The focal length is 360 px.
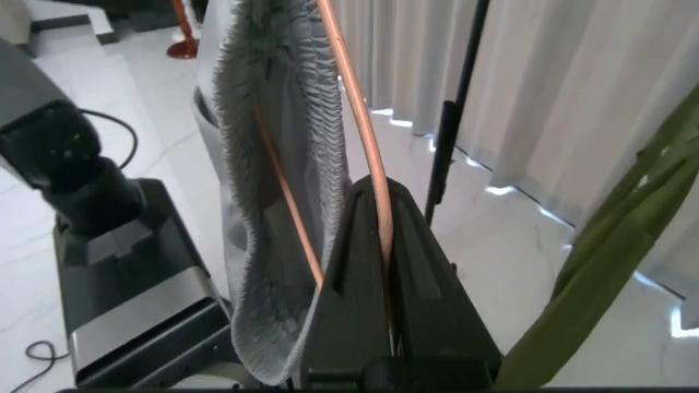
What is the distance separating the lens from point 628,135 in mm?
1128

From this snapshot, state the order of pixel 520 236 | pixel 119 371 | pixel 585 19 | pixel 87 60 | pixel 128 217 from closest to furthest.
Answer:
pixel 119 371
pixel 128 217
pixel 585 19
pixel 520 236
pixel 87 60

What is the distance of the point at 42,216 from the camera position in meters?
1.54

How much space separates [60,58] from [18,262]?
224.4cm

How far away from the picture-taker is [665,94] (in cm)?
98.8

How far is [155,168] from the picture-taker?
1.76 m

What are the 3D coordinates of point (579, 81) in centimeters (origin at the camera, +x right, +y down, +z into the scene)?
(80.7, -39.9, 120.4)

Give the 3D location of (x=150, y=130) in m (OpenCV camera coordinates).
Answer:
(-1.146, -0.381, 2.024)

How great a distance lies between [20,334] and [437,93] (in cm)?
192.3

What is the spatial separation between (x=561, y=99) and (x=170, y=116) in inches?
81.25

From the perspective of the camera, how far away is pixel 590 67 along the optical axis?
1152mm

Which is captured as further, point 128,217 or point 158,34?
point 158,34

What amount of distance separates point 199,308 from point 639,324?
55.25 inches

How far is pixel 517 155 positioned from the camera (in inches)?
59.12

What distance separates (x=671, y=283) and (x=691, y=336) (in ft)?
0.57

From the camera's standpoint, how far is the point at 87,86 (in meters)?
2.44

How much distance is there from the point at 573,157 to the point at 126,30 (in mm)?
3839

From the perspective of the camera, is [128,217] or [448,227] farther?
[448,227]

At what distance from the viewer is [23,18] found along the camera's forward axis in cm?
287.5

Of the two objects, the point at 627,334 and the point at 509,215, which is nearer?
the point at 627,334

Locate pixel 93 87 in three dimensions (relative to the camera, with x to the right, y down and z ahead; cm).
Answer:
(-177.6, -75.6, 242.1)

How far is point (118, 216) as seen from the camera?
0.45 m

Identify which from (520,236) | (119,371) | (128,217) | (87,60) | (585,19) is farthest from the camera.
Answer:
(87,60)
